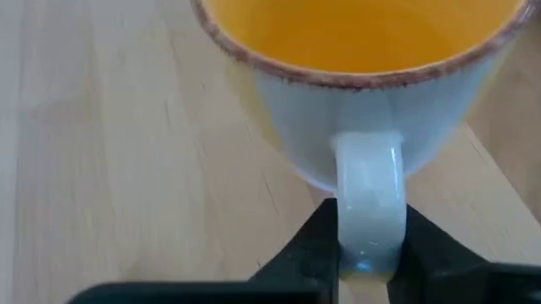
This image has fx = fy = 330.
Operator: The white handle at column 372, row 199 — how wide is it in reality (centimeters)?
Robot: 1.6 cm.
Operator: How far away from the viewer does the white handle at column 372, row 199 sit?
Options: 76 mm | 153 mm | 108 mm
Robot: 76 mm
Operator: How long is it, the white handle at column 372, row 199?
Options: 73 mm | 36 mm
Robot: 36 mm
